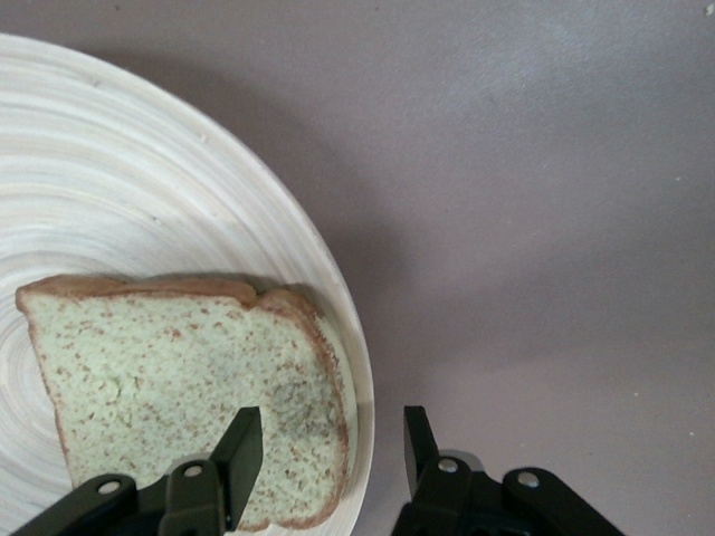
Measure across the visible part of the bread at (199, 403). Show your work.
Real size ≈ 13.4 cm
Edge pixels: (53, 401), (354, 407)
Apparent size = sqrt((354 - 53)^2 + (407 - 401)^2) = 301 px
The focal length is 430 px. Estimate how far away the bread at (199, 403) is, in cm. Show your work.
Distance = focal length * real size / apparent size = 430 * 13.4 / 301 = 19.1 cm
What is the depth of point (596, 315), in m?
0.202
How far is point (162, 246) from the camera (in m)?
0.191
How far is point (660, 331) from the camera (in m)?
0.202
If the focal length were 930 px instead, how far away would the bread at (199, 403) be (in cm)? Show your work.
Distance = focal length * real size / apparent size = 930 * 13.4 / 301 = 41.4 cm
